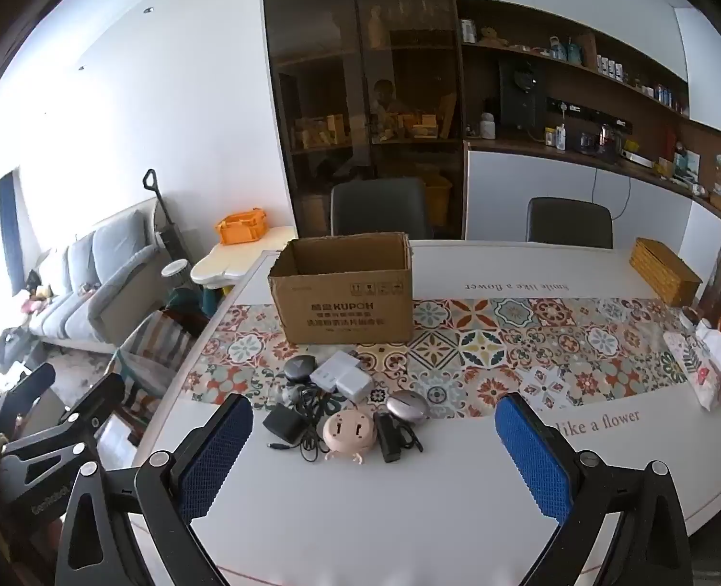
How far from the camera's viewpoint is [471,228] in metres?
1.260

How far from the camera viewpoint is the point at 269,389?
1.527 feet

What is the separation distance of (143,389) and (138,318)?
1614 mm

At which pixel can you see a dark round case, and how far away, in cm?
[300,368], 46.4 cm

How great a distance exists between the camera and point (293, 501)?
11.91 inches

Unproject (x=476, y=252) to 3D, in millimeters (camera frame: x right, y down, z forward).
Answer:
(323, -117, 779)

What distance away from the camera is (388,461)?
0.336 metres

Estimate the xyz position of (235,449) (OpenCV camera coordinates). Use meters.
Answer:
(-0.046, 0.055, 0.089)

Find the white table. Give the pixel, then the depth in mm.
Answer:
(370,533), 261 mm

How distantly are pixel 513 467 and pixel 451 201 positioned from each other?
132.3 centimetres

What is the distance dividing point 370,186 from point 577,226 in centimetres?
78.1

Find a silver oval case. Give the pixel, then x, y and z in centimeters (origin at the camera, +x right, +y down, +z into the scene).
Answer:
(408, 405), at (6.5, 15.3, 38.0)

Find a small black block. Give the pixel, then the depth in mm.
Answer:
(386, 438), 345 mm

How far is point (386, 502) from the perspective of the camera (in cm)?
29.4

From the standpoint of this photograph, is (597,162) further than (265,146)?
No

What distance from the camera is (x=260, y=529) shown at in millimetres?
269

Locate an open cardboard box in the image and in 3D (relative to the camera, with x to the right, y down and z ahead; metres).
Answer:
(343,294), at (-0.027, 0.002, 0.468)

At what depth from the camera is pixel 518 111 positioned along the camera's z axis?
1.181 metres

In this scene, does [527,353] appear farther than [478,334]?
No

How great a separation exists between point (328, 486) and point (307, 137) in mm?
1408

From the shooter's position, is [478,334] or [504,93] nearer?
[478,334]

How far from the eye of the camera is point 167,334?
1.958 feet

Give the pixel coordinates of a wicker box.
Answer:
[664, 270]
